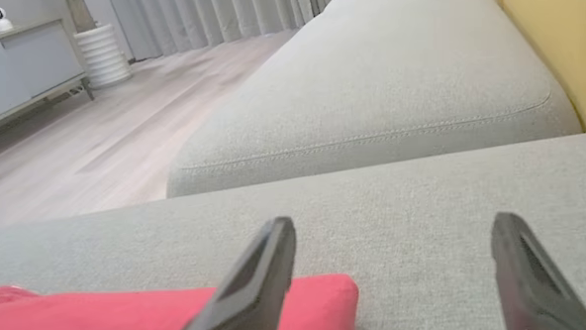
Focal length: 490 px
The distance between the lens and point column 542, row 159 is 34 centimetres.
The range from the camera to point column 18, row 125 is 313 centimetres.
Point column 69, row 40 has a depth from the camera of 316 centimetres.
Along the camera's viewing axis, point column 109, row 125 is 254 centimetres out.
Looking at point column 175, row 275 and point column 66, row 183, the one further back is point column 66, row 183.
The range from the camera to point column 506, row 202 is 29 centimetres.
